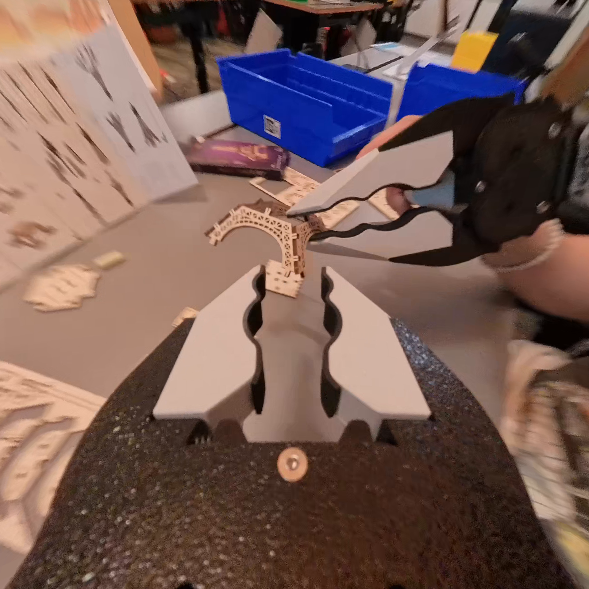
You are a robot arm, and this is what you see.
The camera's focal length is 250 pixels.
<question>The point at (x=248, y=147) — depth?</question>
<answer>1.5 ft</answer>
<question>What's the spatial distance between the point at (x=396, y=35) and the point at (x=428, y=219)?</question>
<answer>16.6 ft</answer>
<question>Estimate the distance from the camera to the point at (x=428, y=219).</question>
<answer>0.5 ft</answer>
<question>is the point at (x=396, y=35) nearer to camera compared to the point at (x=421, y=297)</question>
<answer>No</answer>
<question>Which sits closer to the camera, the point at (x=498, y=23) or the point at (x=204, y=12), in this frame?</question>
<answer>The point at (x=204, y=12)</answer>
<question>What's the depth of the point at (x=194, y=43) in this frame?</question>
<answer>6.0 ft</answer>
